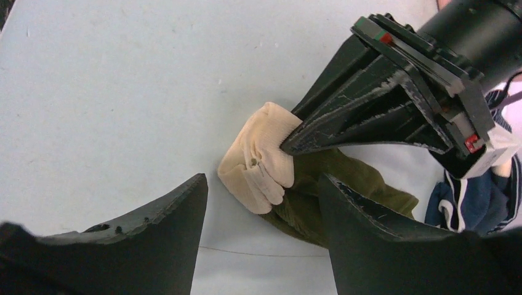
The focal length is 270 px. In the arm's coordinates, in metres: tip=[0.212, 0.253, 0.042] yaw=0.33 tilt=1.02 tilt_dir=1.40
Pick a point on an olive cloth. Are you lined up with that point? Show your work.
Olive cloth: at (369, 178)
Spot straight below the gripper: (249, 176)
Offset right in the image: about 0.130 m
Offset up in the image: about -0.013 m
Image right, in the arm's axes = (cos(yaw), sin(yaw)) = (cos(0.33), sin(0.33)) = (0.946, 0.324)
Image up, in the arm's axes = (-sin(yaw), cos(yaw)) = (-0.324, 0.946)
Move = offset right * image right + offset up * image up = 0.130 * (0.946, 0.324) + (-0.013) * (-0.324, 0.946) = (0.127, 0.030) m
New position = tip + move = (0.212, 0.253) + (0.127, 0.030) = (0.339, 0.283) m
Distance to move = sqrt(0.127^2 + 0.030^2) = 0.130 m
Lined up (within 0.02 m)? 0.130 >= 0.02, so no
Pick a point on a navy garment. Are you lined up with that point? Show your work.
Navy garment: at (468, 203)
Spot straight below the gripper: (249, 176)
Offset right in the image: about 0.324 m
Offset up in the image: about -0.061 m
Image right, in the arm's axes = (cos(yaw), sin(yaw)) = (cos(0.33), sin(0.33)) = (0.946, 0.324)
Image up, in the arm's axes = (-sin(yaw), cos(yaw)) = (-0.324, 0.946)
Move = offset right * image right + offset up * image up = 0.324 * (0.946, 0.324) + (-0.061) * (-0.324, 0.946) = (0.326, 0.047) m
New position = tip + move = (0.212, 0.253) + (0.326, 0.047) = (0.538, 0.300) m
Distance to move = sqrt(0.326^2 + 0.047^2) = 0.329 m
Lined up (within 0.02 m)? 0.329 >= 0.02, so no
